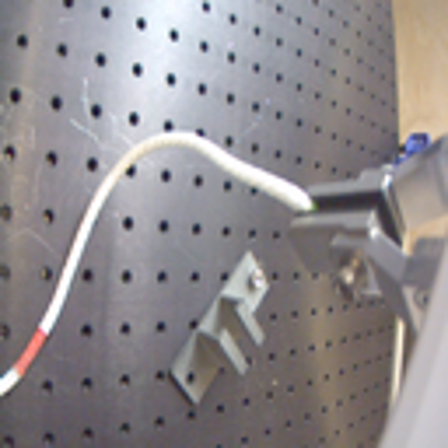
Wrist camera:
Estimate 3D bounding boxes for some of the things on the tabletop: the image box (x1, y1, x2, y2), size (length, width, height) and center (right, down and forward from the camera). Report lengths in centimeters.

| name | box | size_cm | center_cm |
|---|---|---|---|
| gray metal bracket | [172, 252, 270, 402] | [8.8, 3.2, 2.9] | [0.6, 5.5, 24.9] |

